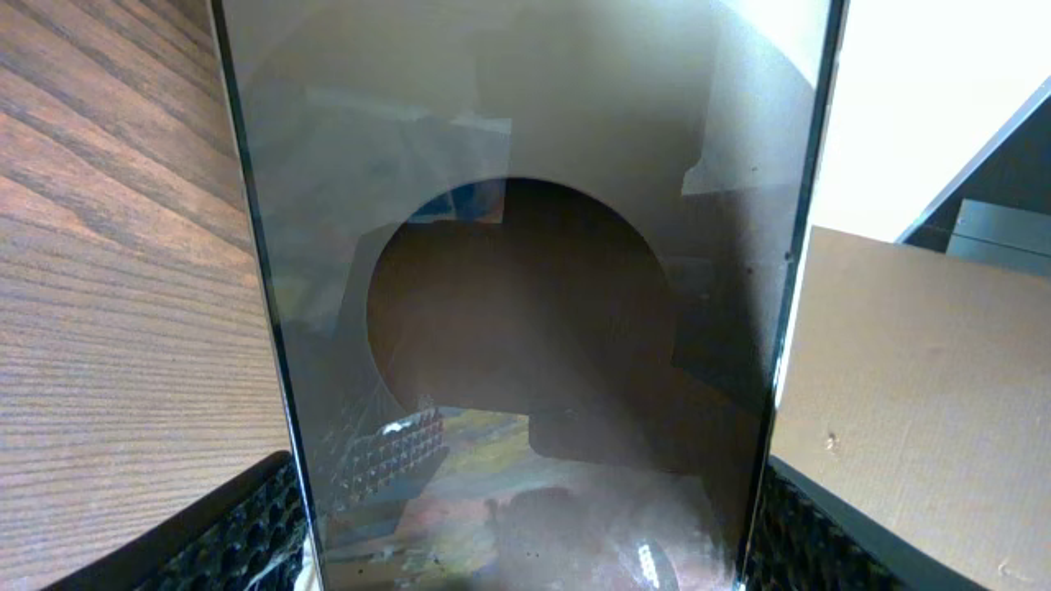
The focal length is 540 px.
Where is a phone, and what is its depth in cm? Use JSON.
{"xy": [531, 161], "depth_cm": 7.2}
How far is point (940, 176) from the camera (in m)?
0.578
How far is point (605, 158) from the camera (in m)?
0.071
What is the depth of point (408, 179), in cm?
7.3
